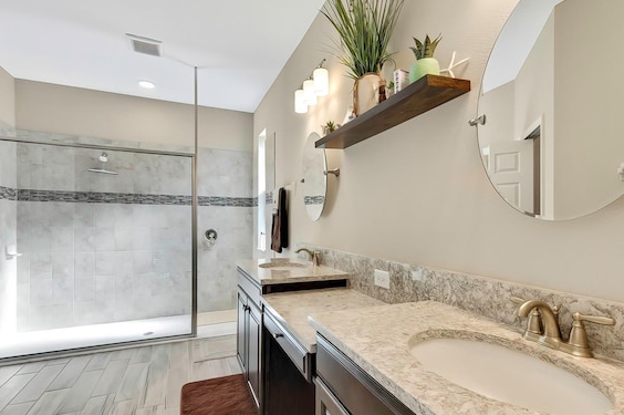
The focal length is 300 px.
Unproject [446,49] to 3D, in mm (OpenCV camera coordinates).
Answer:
(514, -603, 1161)

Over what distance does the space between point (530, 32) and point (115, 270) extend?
4.07 m

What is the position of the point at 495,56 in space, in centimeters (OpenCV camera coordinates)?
(57, -47, 95)

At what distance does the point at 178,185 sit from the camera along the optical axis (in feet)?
12.2

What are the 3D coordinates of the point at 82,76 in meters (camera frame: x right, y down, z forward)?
(-2.37, -1.35, 3.27)

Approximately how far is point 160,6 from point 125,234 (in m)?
2.46

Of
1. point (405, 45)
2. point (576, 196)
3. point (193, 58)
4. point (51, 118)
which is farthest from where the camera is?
point (51, 118)

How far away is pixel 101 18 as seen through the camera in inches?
92.0

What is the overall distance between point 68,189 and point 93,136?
66 centimetres

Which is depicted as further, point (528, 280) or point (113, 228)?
point (113, 228)

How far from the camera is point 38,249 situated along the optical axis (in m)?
3.29

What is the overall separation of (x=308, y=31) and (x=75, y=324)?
373 centimetres

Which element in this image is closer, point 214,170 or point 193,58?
point 193,58

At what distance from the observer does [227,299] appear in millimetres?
3968

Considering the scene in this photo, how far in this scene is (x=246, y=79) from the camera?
3294mm

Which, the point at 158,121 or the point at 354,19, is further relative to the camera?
the point at 158,121

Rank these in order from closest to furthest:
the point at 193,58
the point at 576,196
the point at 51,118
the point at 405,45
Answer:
1. the point at 576,196
2. the point at 405,45
3. the point at 193,58
4. the point at 51,118

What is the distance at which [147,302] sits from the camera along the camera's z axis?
3578 millimetres

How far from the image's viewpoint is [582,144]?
2.35 feet

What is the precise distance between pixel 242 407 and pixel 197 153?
2.86 meters

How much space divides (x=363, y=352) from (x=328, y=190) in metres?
1.48

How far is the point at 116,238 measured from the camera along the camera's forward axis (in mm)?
3544

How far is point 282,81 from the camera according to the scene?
3080 millimetres
